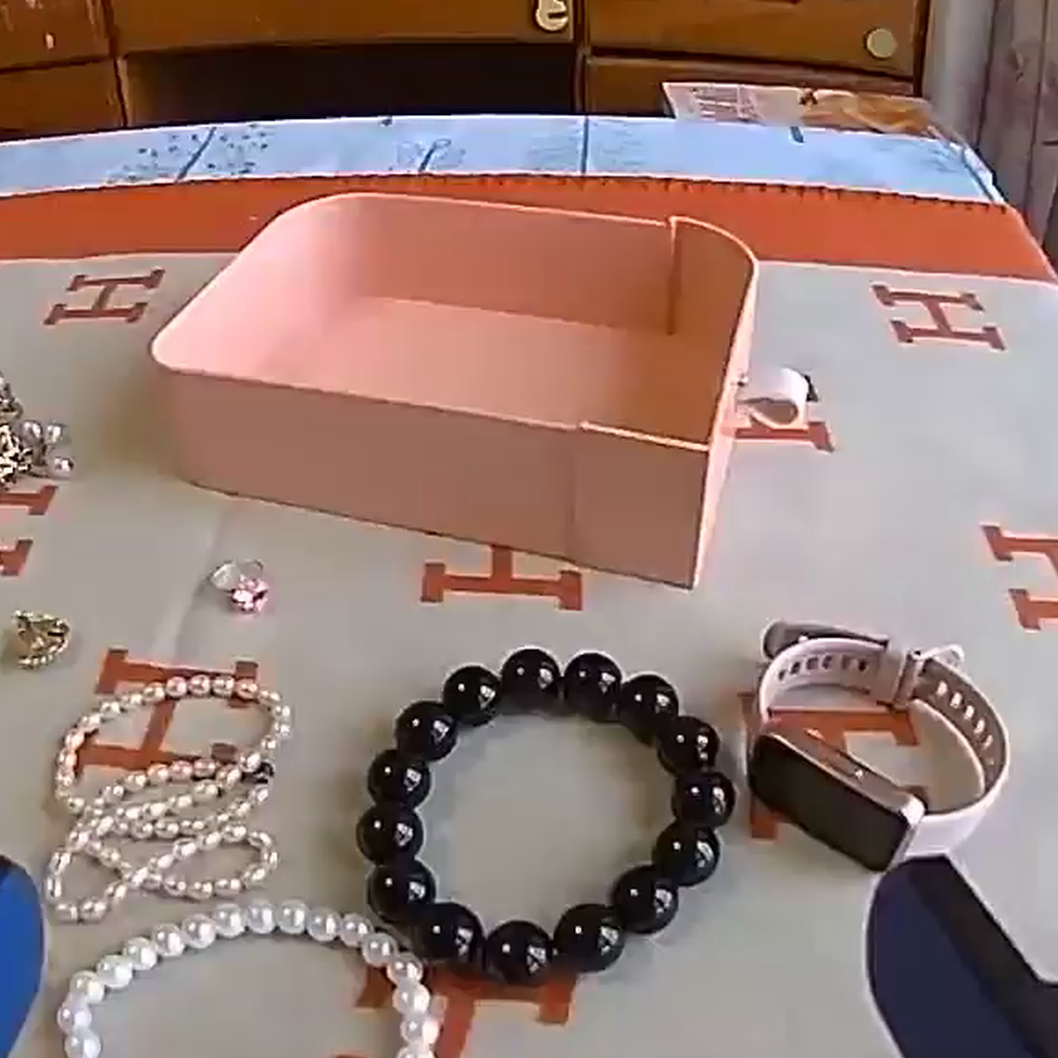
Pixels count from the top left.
If the pink box at (475, 371) were used as a stand-in for the size of the smartwatch, would that underestimate or overestimate the size of the smartwatch?
Answer:
Overestimate.
If the wrist turned the camera away from the smartwatch, would it be turning left or right?
Answer:
Left.
